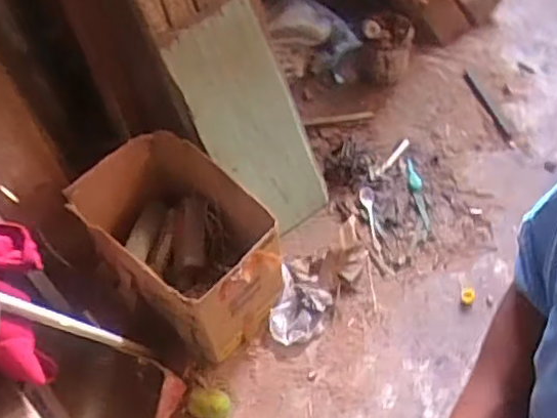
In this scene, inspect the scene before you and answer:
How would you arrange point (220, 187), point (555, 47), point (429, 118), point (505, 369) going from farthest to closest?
point (555, 47) > point (429, 118) > point (220, 187) > point (505, 369)

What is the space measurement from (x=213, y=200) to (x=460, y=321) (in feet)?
2.26

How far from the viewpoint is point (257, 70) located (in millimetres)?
1549

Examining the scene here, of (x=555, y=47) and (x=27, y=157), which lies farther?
(x=555, y=47)

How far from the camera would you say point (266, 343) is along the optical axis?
1573 mm

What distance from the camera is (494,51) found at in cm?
221.0

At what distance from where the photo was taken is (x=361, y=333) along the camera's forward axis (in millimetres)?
1584

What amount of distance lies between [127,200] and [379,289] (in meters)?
0.67

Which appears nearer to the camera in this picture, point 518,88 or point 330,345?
point 330,345

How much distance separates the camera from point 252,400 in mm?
1498

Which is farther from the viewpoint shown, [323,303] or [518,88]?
[518,88]

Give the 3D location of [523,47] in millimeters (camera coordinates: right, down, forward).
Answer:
(870, -572, 2236)

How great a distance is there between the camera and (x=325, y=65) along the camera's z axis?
6.938 feet

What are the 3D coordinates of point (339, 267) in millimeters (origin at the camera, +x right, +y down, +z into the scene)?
(158, 153, 1643)

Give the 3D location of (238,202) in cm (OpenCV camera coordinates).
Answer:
(-9.8, -1.6, 154.2)

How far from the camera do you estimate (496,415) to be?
0.45 meters

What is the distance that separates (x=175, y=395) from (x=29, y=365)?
56.2cm

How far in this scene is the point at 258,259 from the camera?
1.32 m

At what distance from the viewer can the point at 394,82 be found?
81.05 inches

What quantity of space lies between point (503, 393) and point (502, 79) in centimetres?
185.7

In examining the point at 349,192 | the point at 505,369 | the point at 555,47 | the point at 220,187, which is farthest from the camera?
the point at 555,47

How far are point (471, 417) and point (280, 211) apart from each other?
1305 mm

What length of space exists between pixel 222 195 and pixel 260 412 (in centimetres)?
51.6
